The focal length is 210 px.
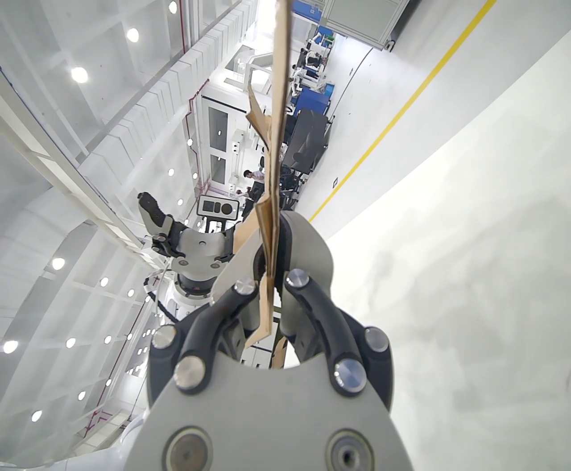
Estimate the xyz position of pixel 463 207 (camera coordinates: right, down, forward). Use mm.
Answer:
(224, -20, 245)

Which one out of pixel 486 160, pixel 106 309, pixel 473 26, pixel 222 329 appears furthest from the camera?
pixel 106 309

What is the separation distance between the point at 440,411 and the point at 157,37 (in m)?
5.64

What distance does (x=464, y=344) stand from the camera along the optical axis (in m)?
0.20

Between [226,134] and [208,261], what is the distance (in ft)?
20.81

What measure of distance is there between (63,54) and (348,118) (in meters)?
3.76

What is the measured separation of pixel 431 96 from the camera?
1281 millimetres

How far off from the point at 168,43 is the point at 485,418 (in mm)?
5869

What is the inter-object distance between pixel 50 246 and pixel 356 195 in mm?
4695

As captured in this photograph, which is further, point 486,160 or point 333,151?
point 333,151

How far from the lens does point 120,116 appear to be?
3420 millimetres

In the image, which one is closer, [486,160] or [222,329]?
[222,329]

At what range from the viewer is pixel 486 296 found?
19.1 centimetres

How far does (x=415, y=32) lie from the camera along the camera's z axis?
1699mm

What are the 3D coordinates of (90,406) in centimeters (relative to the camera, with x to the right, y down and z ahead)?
(-475.5, 461.2, 473.1)

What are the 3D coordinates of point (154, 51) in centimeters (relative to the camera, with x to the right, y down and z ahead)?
(-237.4, -325.9, 379.6)

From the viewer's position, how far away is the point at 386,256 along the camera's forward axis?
0.36 m

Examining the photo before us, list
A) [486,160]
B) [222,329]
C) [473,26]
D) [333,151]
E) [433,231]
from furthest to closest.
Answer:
[333,151], [473,26], [433,231], [486,160], [222,329]

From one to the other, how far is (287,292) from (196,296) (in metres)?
0.26

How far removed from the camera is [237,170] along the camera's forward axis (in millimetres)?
5882

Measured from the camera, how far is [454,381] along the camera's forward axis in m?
0.19

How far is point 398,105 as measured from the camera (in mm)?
1609

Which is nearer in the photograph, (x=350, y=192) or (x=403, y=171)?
(x=403, y=171)
